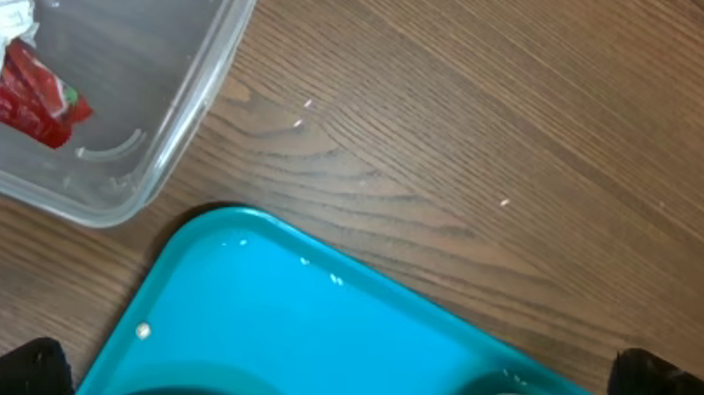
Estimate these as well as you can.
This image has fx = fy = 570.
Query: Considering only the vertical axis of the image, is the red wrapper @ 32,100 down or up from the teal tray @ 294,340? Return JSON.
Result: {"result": "up"}
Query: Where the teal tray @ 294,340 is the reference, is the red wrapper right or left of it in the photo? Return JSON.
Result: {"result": "left"}
